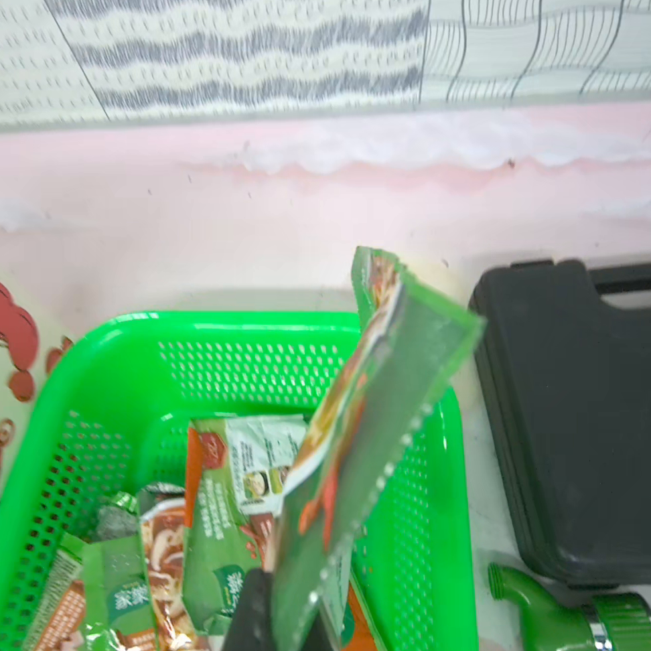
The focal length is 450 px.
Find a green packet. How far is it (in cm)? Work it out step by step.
Pixel: (118, 597)
Opposite edges: (90, 650), (155, 639)
Span in pixels = sqrt((155 - 90)^2 + (650 - 639)^2) = 66 px
Real span: about 3.7 cm
Depth = focal length * real span / span in pixels = 450 * 3.7 / 66 = 25.2 cm
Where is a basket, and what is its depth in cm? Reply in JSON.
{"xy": [158, 371], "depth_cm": 34.8}
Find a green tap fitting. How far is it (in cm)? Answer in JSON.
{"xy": [609, 633], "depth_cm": 24.3}
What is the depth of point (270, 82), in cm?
54.1
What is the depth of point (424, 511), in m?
0.250
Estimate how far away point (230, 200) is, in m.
0.491
